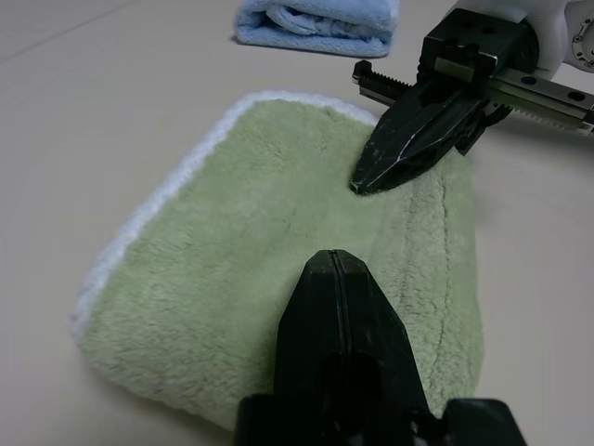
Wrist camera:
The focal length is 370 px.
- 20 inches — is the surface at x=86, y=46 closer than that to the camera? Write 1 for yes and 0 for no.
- 1
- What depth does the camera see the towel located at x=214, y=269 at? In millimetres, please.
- 143 millimetres
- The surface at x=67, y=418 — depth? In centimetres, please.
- 12.6 centimetres
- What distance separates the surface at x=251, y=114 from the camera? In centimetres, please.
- 21.2 centimetres
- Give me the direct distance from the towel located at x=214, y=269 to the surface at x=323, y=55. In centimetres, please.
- 27.8 centimetres
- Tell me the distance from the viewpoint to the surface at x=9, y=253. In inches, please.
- 6.6 inches
